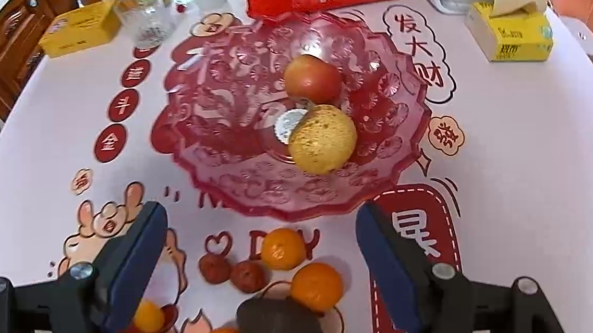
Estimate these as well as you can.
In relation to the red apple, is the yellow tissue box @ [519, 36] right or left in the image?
right
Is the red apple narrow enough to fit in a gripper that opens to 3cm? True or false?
false
